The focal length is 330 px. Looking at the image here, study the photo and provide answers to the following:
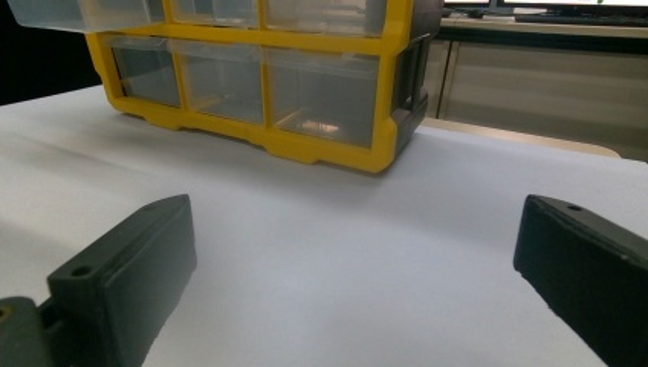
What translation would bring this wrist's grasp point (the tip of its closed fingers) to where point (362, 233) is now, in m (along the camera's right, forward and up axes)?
(0.020, 0.126, -0.029)

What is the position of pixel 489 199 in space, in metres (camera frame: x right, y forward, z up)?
(0.140, 0.278, -0.014)

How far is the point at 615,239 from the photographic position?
0.068m

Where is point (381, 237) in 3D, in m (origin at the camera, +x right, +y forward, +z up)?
(0.041, 0.234, -0.039)

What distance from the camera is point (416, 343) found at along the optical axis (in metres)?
0.163

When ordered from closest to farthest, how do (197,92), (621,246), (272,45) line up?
(621,246)
(272,45)
(197,92)

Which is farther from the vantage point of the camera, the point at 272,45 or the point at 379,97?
the point at 272,45

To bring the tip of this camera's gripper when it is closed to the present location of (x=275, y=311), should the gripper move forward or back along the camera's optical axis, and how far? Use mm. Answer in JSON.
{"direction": "forward", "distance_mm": 67}

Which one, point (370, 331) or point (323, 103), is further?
point (323, 103)

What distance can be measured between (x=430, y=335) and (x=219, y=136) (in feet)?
1.012

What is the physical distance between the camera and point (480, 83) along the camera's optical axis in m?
1.173

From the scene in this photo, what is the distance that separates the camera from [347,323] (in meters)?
0.173

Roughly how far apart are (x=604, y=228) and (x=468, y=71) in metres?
1.254

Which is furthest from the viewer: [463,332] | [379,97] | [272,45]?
[272,45]

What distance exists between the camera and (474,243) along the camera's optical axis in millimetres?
229

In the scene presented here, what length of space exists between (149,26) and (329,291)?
0.341 meters

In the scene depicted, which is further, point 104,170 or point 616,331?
point 104,170

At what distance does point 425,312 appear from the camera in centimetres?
18.0

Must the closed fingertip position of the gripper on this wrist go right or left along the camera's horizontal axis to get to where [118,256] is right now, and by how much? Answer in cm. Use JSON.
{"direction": "left", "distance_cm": 4.5}

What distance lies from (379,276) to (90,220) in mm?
214

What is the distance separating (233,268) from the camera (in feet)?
0.677

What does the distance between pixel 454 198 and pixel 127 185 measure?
0.283 meters

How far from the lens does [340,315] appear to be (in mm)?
177

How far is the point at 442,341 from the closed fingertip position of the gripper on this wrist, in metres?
0.102

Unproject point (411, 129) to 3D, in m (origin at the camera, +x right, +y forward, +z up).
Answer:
(0.093, 0.348, 0.056)

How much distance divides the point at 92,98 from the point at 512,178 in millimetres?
589

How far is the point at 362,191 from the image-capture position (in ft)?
0.940
